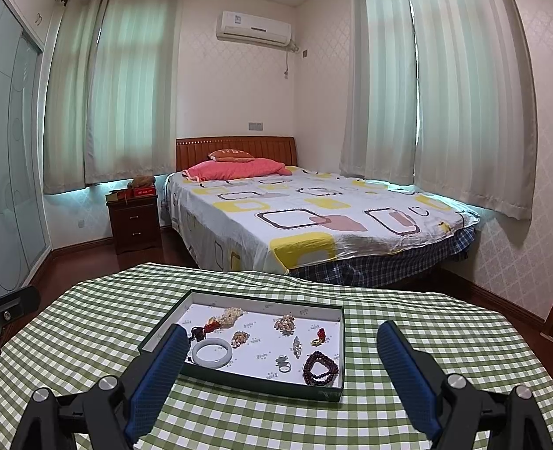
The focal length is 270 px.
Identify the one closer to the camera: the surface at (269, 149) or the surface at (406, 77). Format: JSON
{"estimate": "surface at (406, 77)"}

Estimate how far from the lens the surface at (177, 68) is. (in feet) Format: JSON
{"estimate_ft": 7.0}

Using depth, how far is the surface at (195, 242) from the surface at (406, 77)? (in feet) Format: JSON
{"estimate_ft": 6.1}

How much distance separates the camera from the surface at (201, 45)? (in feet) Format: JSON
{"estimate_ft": 7.6}

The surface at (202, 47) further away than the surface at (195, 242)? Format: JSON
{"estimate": true}

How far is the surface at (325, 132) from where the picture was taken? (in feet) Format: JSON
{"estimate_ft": 8.7}

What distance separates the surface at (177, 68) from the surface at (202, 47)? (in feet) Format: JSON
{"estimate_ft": 1.5}

